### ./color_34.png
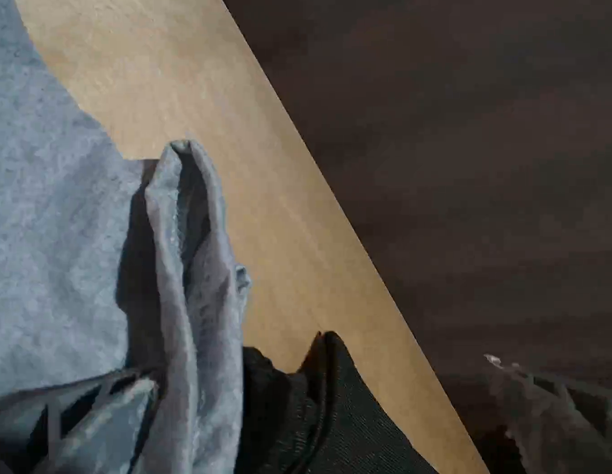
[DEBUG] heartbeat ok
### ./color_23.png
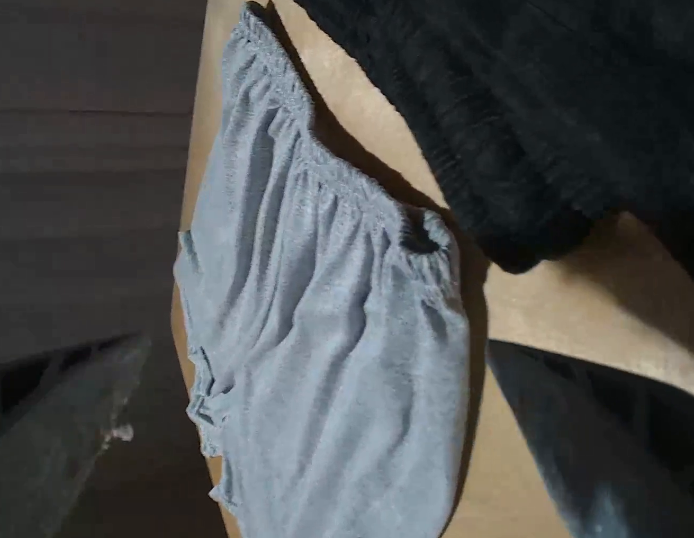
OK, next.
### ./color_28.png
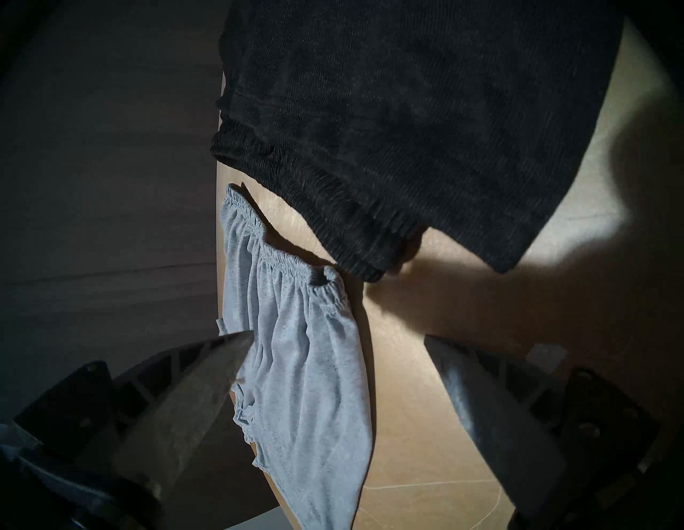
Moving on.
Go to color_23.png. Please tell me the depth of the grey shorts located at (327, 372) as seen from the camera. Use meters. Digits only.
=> 0.284
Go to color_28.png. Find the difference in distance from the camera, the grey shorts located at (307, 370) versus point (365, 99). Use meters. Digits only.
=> 0.100
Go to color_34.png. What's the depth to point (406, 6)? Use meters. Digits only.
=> 0.663
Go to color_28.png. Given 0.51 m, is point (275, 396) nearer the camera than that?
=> Yes
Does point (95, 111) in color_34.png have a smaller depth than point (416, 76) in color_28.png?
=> No
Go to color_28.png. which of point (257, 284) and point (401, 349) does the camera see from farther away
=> point (257, 284)
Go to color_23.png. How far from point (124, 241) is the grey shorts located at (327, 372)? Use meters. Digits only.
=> 1.088
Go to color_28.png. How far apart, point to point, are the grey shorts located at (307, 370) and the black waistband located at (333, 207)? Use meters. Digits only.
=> 0.151
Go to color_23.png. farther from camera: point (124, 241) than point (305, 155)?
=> Yes
